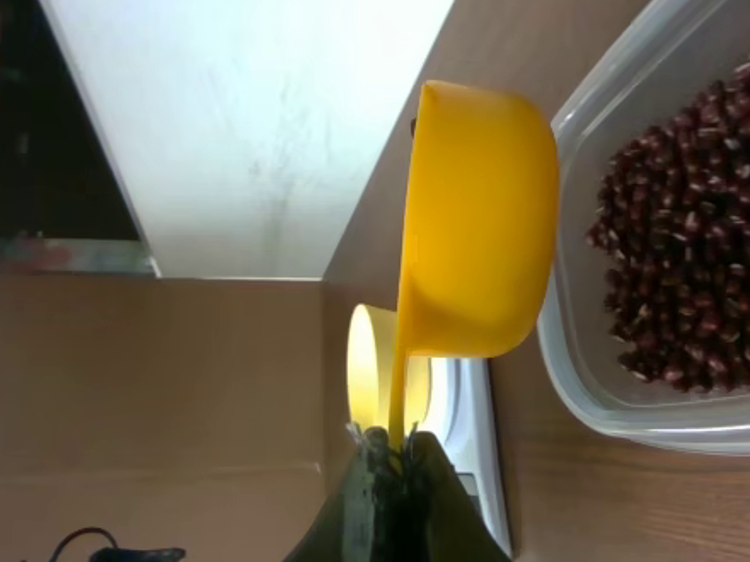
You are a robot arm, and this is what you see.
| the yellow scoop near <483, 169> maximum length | 0.055 m |
